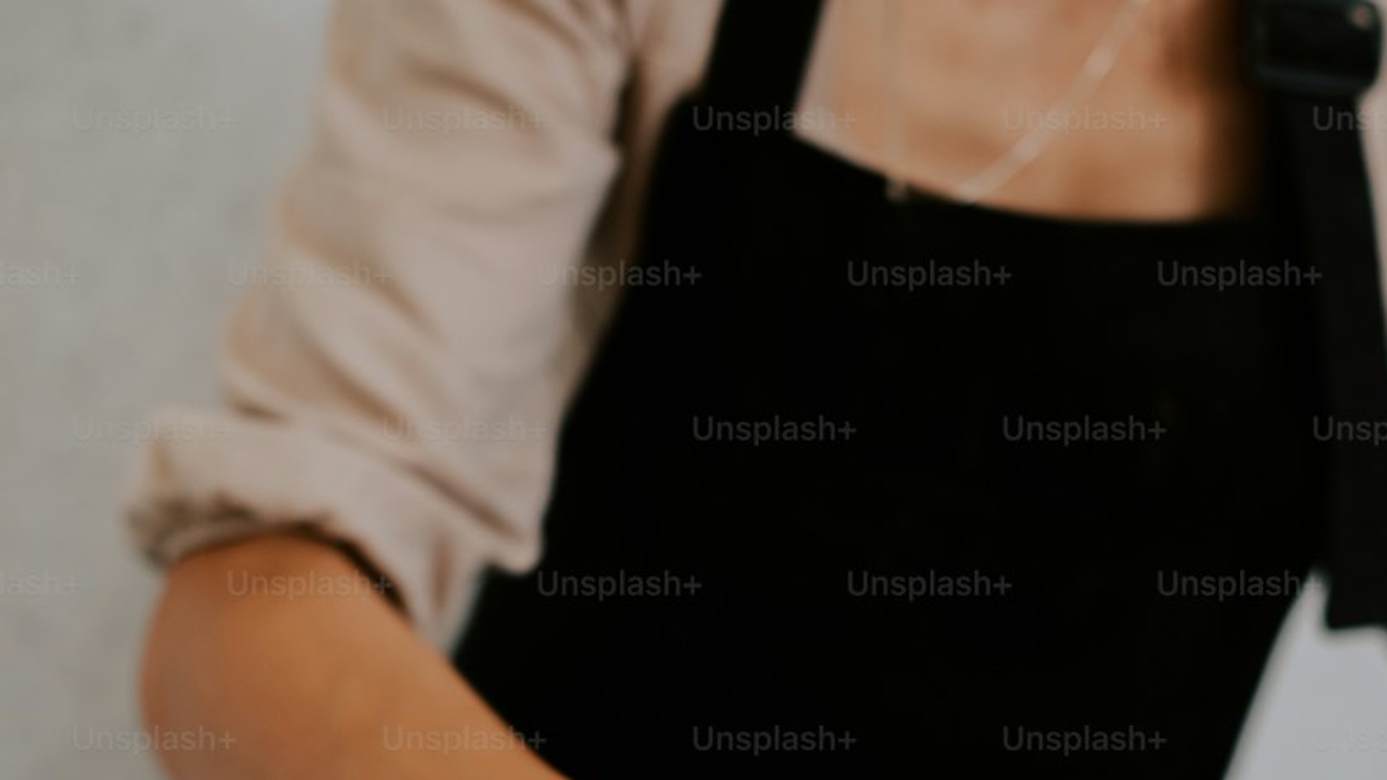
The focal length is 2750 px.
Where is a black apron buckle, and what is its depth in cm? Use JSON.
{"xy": [1311, 40], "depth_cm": 91.9}
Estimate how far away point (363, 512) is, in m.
0.87
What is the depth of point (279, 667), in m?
0.86
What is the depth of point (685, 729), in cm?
90.2
